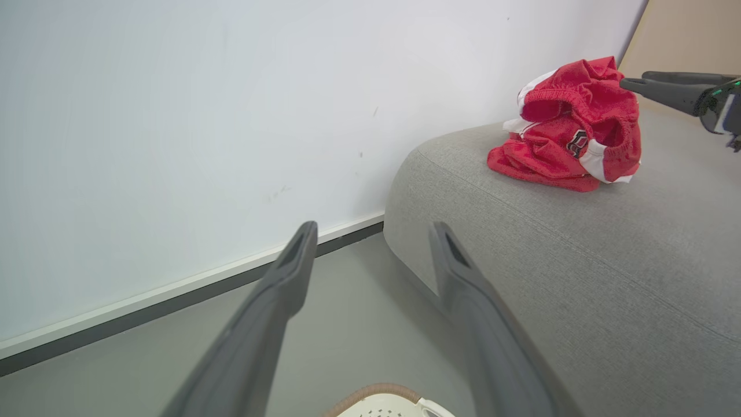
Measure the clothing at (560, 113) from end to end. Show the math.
True span ≈ 16.1 cm
Endpoints: (556, 70), (568, 189)
Span in the image = √((568 - 556)² + (189 - 70)²) = 120 px
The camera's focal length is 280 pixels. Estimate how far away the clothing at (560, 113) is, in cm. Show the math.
Distance from the camera = focal length · true span / span in the image = 280 · 16.1 / 120 = 37.6 cm
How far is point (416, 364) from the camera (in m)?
0.524
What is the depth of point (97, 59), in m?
0.314
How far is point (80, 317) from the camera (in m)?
0.441
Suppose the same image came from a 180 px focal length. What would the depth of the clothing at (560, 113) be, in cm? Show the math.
Distance from the camera = focal length · true span / span in the image = 180 · 16.1 / 120 = 24.2 cm
